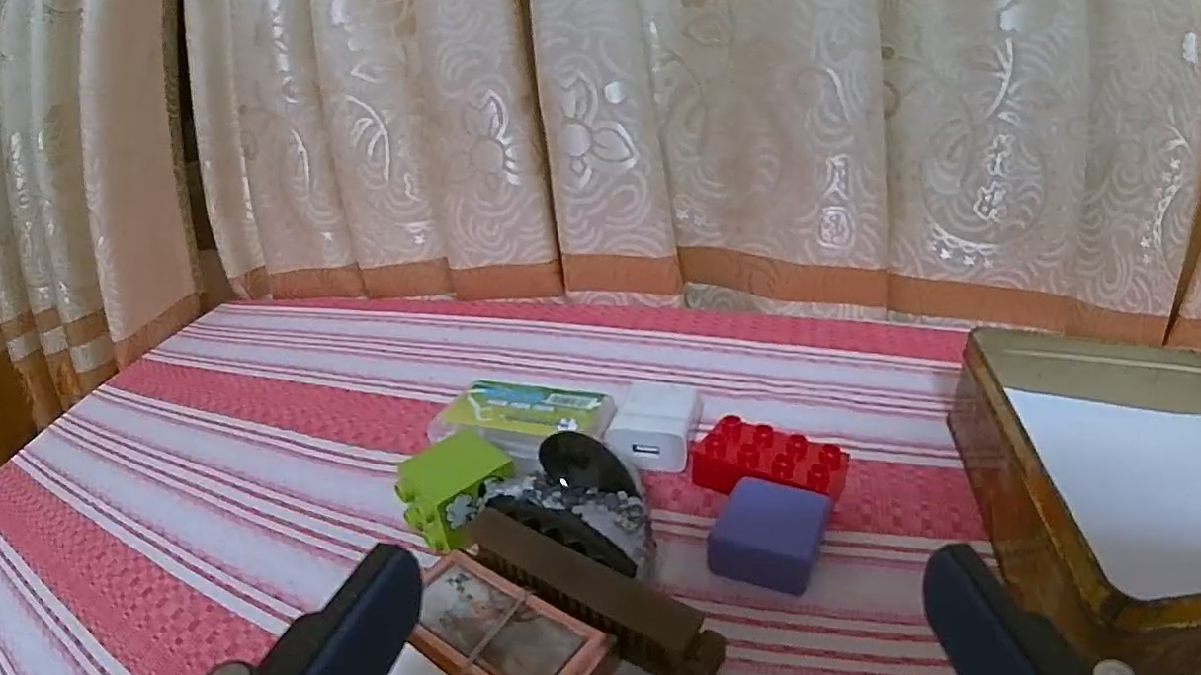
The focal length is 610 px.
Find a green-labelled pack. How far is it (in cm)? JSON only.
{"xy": [531, 403], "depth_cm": 27.9}
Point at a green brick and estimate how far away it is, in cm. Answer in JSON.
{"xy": [452, 477], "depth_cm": 22.2}
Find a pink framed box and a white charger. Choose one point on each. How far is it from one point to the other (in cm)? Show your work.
Pink framed box: at (516, 640), depth ≈ 17.1 cm
White charger: at (654, 428), depth ≈ 27.4 cm
Gap across the image ≈ 7.1 cm
Depth gap = 27.4 − 17.1 = 10.3 cm
Total distance = √(gap across the image² + depth gap²) = √(7.1² + 10.3²) = 12.5 cm
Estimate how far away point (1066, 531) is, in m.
0.161
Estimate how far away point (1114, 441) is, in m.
0.269
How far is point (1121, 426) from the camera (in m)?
0.280
